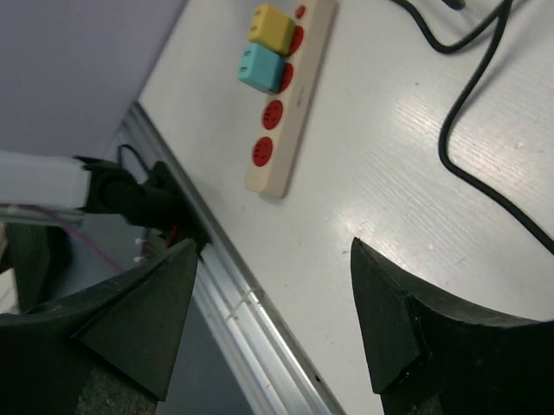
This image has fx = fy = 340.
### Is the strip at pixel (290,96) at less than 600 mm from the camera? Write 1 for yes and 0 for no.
1

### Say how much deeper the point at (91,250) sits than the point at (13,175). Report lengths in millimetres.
Around 358 mm

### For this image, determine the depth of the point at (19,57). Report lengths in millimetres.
Around 553 mm

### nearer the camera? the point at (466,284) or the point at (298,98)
The point at (466,284)

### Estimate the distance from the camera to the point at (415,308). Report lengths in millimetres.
Around 77 mm

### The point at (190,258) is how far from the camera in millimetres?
Around 140 mm

